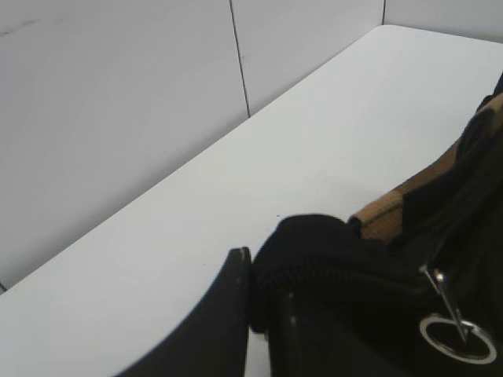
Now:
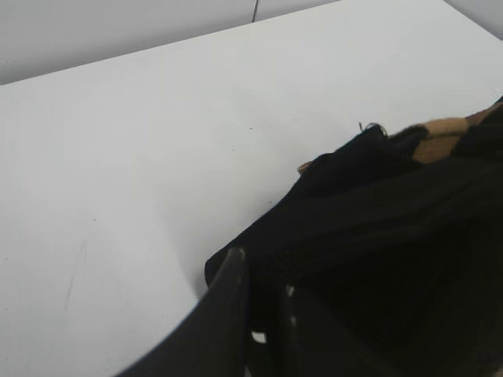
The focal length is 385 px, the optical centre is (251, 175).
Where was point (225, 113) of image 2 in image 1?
[247, 212]
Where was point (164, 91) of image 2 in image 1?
[188, 213]
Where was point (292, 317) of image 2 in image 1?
on the gripper
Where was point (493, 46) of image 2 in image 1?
[478, 50]
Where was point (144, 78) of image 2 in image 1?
[168, 208]
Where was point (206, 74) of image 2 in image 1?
[220, 182]
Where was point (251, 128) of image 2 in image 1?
[275, 216]
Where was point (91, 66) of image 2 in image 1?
[121, 215]
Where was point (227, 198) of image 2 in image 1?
hidden
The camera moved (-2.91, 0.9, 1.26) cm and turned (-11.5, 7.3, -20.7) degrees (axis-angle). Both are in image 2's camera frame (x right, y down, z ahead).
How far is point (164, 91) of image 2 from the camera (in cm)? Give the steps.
In image 1: (188, 213)
Lens distortion: small
Without the rotation = (188, 213) rotated by (11.5, -7.3, 20.7) degrees = (141, 102)
Shift in x = 141 − 164 = -23 px
Pixels from centre = 141 − 251 = -110 px
Depth = (focal length × move right − pixels from centre × move ahead) ÷ shift = (385 × (-2.91) − (-110) × 1.26) ÷ (-23) = (-1120.35 − (-138.6)) ÷ (-23) = -981.75 ÷ (-23) = 42.7 cm
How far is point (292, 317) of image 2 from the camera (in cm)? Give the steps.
In image 1: it moves with the camera, so can't triangulate
Depth ≈ 8.0 cm
